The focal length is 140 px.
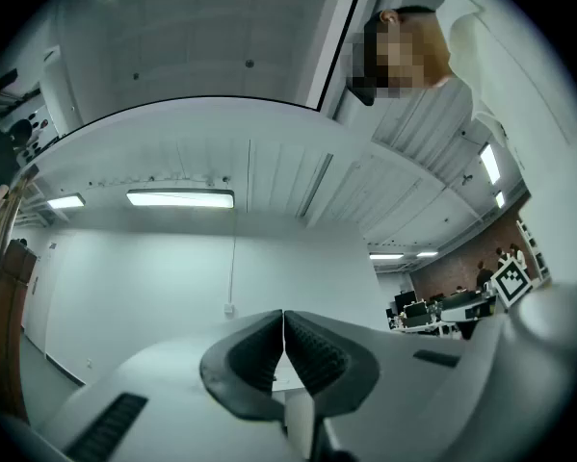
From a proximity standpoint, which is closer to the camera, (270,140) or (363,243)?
(270,140)

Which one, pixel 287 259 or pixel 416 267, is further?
pixel 416 267

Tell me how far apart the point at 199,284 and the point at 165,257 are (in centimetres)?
57.1

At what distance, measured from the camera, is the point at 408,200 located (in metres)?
2.045

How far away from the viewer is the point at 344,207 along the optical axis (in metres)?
2.118

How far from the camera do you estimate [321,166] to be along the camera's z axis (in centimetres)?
152.3

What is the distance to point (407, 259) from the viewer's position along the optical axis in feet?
14.443

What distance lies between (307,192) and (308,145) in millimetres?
735

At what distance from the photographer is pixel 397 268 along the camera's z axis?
4.948m

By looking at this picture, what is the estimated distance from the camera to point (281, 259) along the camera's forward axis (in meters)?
1.725

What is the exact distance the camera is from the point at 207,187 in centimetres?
154.0

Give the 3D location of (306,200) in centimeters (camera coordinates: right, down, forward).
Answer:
(24.7, -41.1, 193.5)

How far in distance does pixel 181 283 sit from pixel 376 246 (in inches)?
155.29

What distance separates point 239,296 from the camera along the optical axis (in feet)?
4.463

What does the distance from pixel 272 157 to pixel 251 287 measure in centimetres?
137.5

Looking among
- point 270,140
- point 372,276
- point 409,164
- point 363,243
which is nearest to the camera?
point 270,140

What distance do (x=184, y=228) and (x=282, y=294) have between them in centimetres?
148.2

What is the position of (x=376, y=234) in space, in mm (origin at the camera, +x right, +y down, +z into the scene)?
(1881, 60, 2868)

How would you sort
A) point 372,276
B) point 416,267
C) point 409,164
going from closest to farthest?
point 409,164 → point 372,276 → point 416,267

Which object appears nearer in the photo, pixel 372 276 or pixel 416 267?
pixel 372 276

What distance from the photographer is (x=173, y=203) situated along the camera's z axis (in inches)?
47.94

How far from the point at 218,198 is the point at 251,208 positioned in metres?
0.726

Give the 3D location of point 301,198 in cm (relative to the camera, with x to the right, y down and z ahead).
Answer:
(16.7, -42.9, 190.4)
